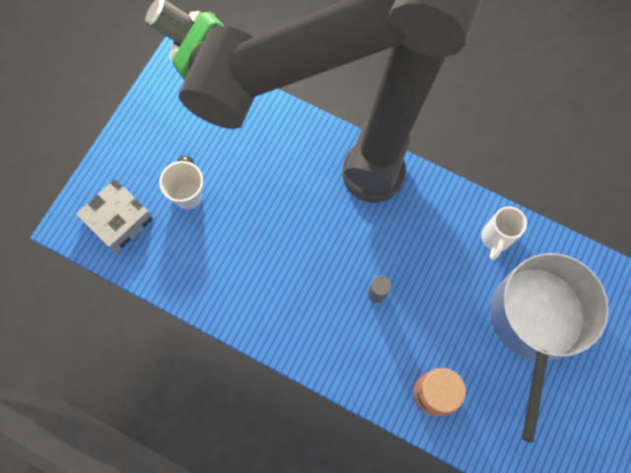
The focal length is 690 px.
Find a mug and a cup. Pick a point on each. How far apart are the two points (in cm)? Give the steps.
Mug: at (508, 226), depth ~ 146.7 cm
Cup: at (182, 184), depth ~ 149.7 cm
Gap in the image plane ~ 70.7 cm
Depth gap = 149.7 - 146.7 = 3.0 cm
Total distance = sqrt(gap in the image plane**2 + depth gap**2) = sqrt(70.7**2 + 3.0**2) = 70.8 cm
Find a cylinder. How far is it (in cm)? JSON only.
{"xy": [379, 289], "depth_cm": 135.7}
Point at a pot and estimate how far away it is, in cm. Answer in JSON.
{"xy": [547, 316], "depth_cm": 142.1}
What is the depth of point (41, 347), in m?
2.179
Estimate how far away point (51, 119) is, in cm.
240.4
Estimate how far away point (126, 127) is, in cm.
153.8
